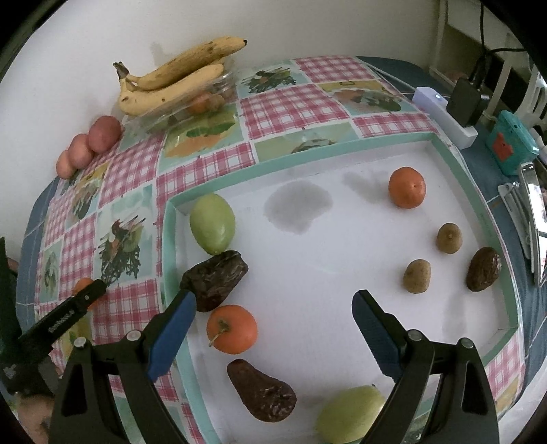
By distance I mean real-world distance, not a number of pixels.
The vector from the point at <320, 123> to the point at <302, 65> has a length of 212mm.
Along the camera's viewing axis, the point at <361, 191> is 180mm out.
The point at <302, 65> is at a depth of 300mm.
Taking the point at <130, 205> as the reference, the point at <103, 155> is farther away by 82mm.
